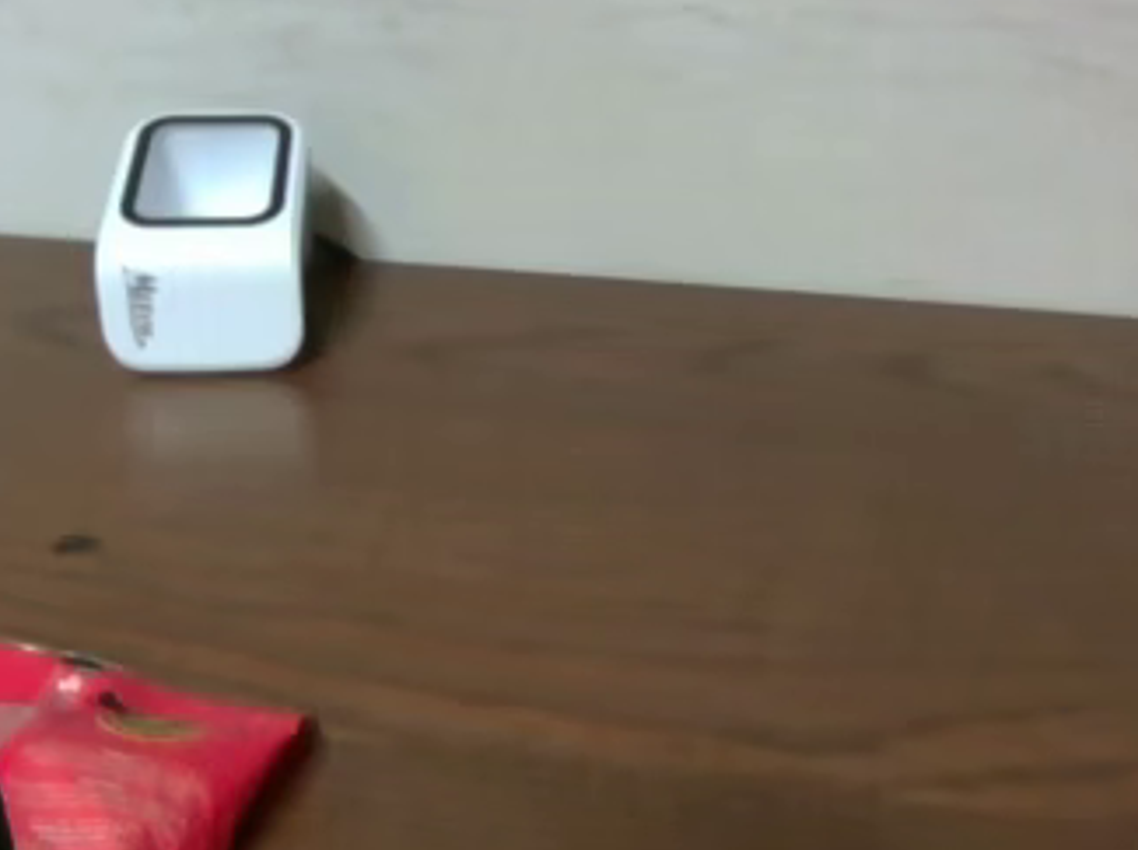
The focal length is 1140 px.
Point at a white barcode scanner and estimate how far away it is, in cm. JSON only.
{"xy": [201, 236], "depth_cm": 48.0}
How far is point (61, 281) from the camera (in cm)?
59.2
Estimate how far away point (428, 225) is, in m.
0.611
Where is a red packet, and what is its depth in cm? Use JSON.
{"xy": [131, 760], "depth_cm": 27.1}
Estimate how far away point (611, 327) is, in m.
0.556
